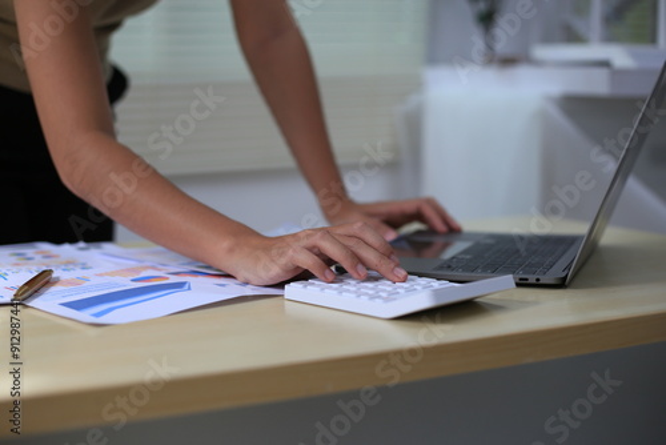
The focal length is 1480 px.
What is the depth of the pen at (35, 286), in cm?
144.3
